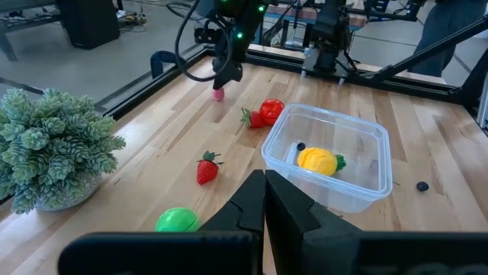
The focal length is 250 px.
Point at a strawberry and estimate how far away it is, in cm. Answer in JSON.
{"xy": [207, 170], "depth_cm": 36.5}
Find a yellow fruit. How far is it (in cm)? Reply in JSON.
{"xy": [317, 160], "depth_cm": 37.3}
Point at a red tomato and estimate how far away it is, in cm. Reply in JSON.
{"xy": [273, 106], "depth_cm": 48.6}
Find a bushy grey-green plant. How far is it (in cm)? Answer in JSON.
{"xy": [58, 141], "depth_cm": 25.6}
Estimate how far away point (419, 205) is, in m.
0.362
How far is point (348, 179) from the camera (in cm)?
39.6
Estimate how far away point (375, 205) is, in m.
0.360
